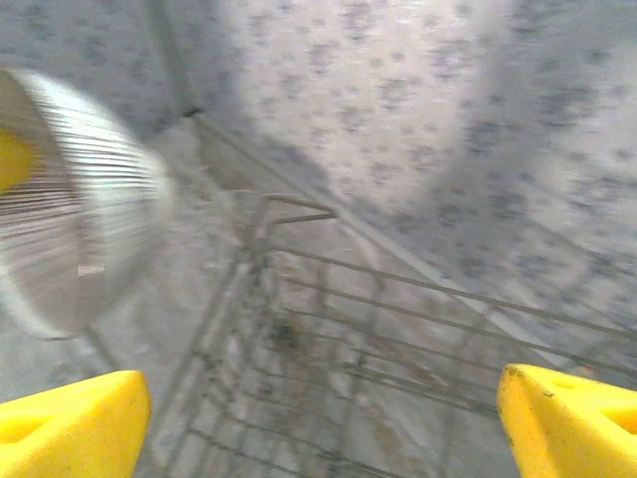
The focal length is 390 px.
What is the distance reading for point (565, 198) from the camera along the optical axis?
38.5cm

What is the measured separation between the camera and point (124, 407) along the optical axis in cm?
8.4

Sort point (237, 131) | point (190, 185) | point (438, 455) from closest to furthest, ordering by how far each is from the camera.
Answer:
point (438, 455) → point (190, 185) → point (237, 131)

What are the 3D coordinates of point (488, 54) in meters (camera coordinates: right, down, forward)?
(0.153, -0.168, 0.351)

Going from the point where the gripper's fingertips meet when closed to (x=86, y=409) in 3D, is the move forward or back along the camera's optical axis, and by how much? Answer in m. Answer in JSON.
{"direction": "back", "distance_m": 0.022}

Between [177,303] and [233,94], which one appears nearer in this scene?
[177,303]

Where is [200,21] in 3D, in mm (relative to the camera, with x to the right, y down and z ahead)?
(-196, -358, 632)

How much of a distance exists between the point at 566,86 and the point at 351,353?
0.371 m

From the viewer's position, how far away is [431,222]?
54.6 cm

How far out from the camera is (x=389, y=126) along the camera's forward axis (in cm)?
49.0

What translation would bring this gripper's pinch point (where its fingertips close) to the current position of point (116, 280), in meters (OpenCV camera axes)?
(-0.087, -0.018, 0.071)

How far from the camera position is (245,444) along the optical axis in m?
0.444

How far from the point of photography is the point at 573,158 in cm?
35.5

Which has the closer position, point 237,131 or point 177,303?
point 177,303

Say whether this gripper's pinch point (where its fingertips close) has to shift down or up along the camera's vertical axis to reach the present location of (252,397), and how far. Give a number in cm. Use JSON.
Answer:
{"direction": "down", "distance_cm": 15.9}

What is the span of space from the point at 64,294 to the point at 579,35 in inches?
15.32

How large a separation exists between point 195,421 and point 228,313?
142 mm

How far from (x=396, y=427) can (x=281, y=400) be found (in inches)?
5.53

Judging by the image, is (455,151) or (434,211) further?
(434,211)

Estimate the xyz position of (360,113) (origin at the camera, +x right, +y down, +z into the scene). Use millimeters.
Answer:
(54, -166, 510)

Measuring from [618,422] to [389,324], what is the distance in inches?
18.42

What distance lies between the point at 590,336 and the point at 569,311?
40 millimetres

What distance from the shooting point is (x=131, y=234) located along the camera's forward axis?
0.163 m

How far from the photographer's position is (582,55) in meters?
0.302

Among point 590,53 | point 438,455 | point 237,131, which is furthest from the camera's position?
point 237,131

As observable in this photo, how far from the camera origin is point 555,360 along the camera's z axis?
50.7cm

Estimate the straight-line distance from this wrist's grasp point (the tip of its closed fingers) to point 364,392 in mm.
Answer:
416
